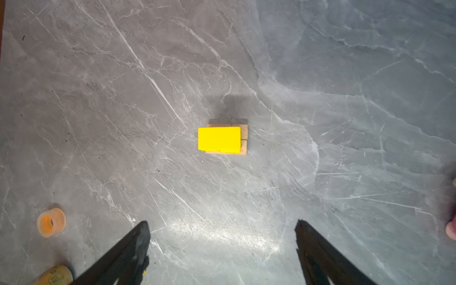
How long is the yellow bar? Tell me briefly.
Best guess, 60mm.
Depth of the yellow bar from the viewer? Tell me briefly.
223mm, roughly.
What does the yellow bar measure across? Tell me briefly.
Something like 32mm.
